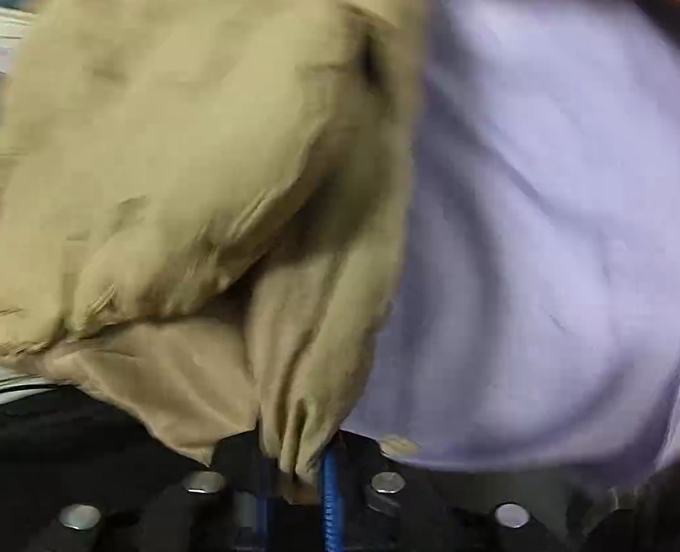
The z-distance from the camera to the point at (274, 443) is 8.4 centimeters.
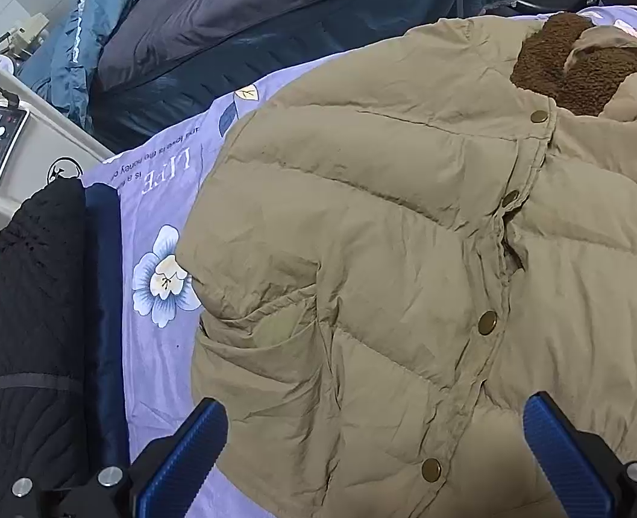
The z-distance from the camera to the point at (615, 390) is 12.5 centimeters.
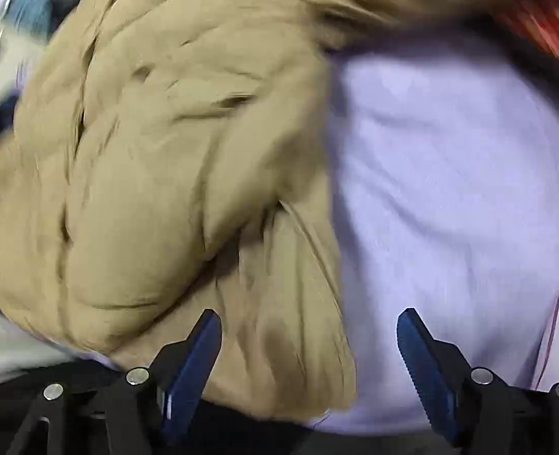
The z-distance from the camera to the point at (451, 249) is 15.8 centimeters.
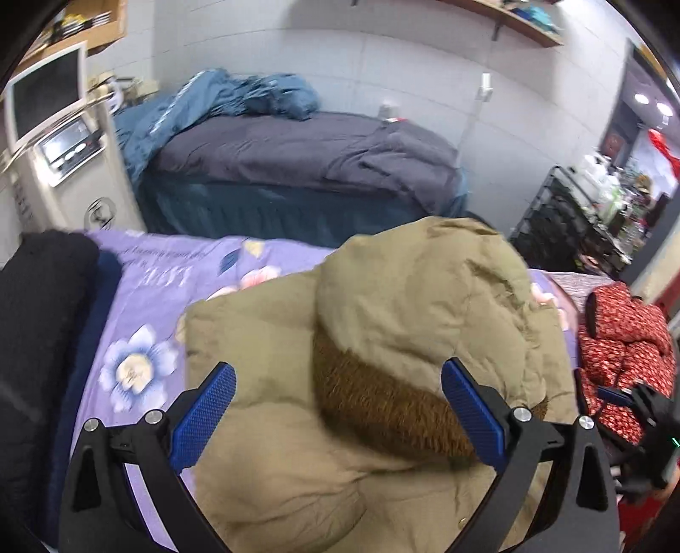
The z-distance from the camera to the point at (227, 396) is 9.7 centimeters.
